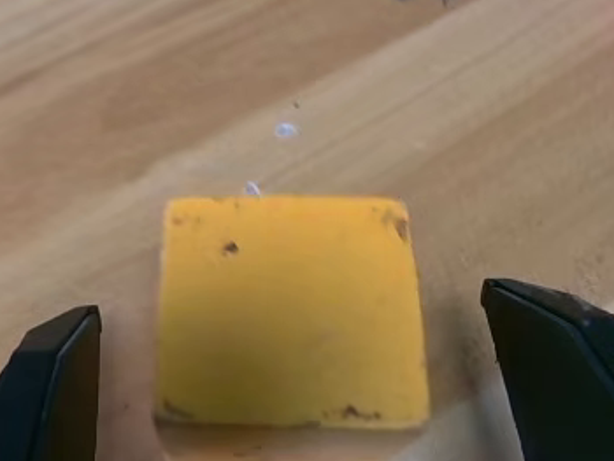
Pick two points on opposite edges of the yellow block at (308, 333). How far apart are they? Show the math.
Actual size: about 4.0 cm
Opposite edges: (158, 333), (421, 333)
Apparent size = 421 - 158 = 263 px
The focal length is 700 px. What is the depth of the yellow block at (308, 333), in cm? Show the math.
Distance from the camera = focal length * actual size / apparent size = 700 * 4.0 / 263 = 10.6 cm
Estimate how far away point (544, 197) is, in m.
0.159
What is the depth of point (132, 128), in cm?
16.5
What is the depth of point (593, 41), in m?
0.175
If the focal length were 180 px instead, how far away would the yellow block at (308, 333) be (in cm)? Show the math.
Distance from the camera = focal length * actual size / apparent size = 180 * 4.0 / 263 = 2.7 cm
